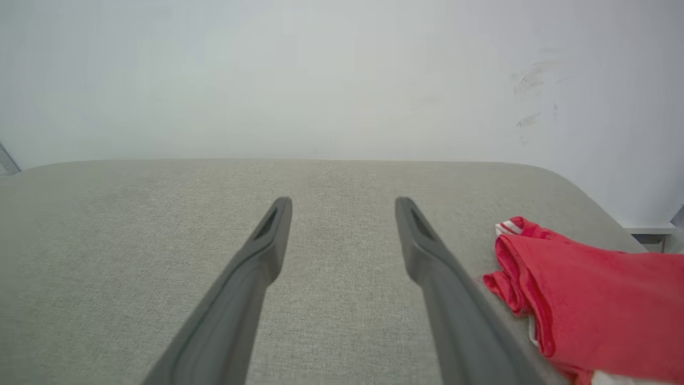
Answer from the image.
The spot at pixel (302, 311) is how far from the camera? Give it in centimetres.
Approximately 22.9cm.
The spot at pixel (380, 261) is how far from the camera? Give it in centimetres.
Approximately 27.2cm.
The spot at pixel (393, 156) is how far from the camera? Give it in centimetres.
Approximately 63.7cm.
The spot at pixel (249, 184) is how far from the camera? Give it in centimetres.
Approximately 40.9cm.
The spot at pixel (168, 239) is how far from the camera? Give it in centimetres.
Approximately 30.6cm.
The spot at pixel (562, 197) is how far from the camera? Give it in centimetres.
Approximately 36.1cm.
